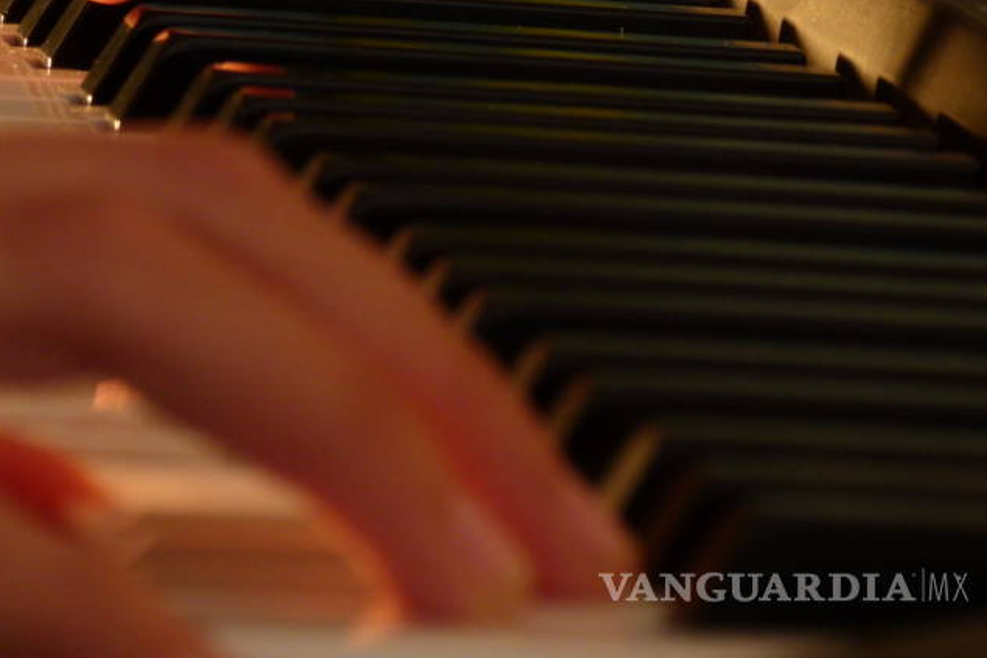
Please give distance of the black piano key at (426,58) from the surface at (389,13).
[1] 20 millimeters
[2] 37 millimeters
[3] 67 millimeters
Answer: [1]
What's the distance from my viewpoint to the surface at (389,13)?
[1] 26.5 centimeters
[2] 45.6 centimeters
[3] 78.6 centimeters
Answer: [2]
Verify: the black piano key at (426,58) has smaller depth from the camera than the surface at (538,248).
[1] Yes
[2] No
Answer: [2]
